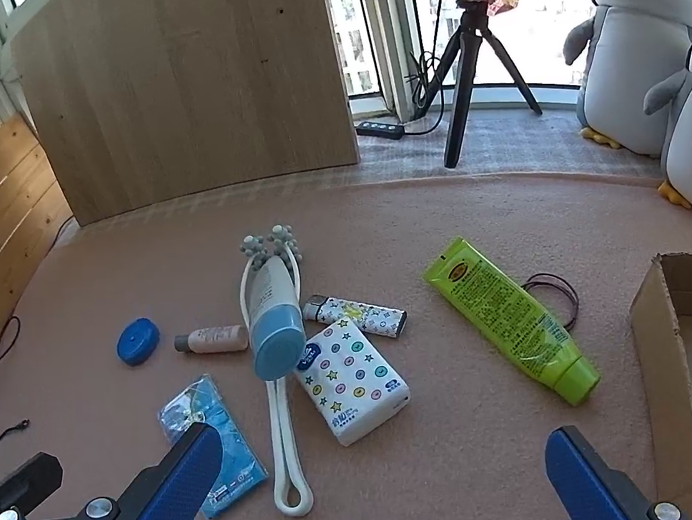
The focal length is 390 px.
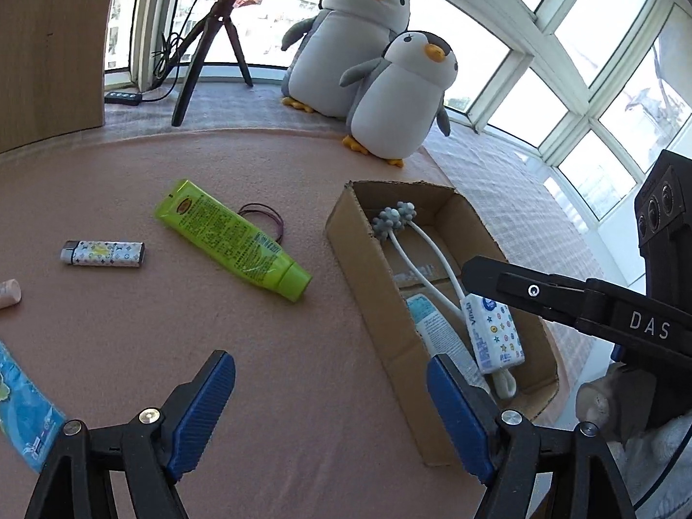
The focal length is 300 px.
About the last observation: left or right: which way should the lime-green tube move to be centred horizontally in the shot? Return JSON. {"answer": "right"}
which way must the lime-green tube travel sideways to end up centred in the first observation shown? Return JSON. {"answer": "left"}
